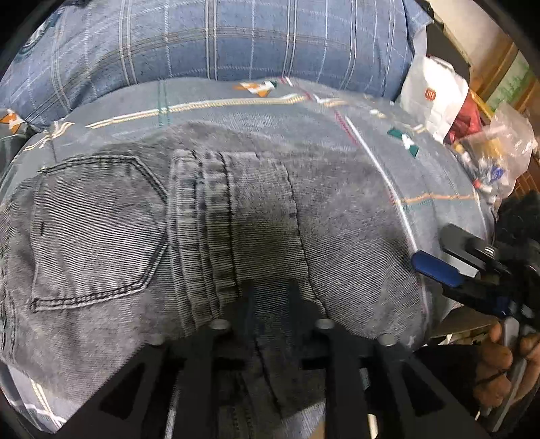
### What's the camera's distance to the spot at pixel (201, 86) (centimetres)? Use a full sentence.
The range from the camera to the spot at pixel (201, 86) is 26cm.

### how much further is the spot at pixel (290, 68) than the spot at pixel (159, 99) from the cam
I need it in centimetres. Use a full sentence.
The spot at pixel (290, 68) is farther from the camera than the spot at pixel (159, 99) by 10cm.

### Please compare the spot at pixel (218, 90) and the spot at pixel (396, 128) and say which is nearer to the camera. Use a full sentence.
Comparing how far the spot at pixel (218, 90) and the spot at pixel (396, 128) are from the camera, the nearer is the spot at pixel (218, 90).

